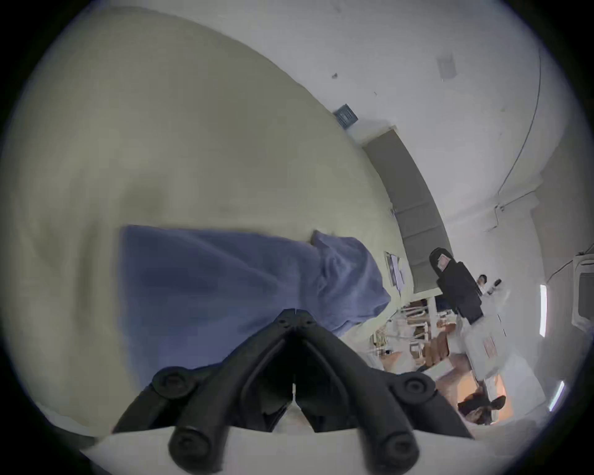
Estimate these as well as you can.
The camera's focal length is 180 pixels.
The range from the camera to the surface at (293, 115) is 418 millimeters.
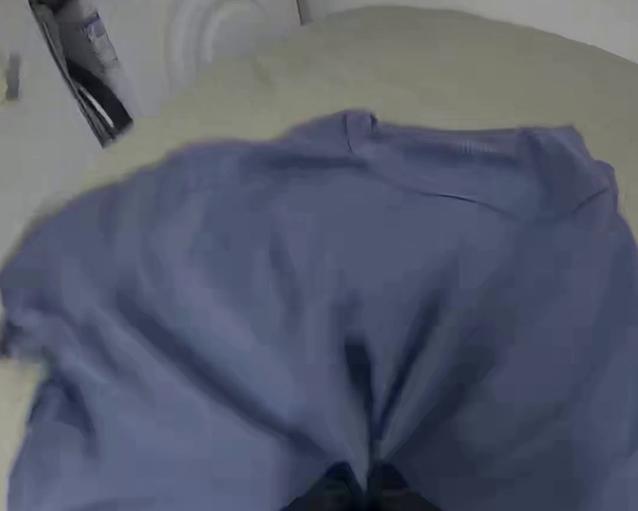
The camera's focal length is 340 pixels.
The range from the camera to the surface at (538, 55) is 396 millimeters.
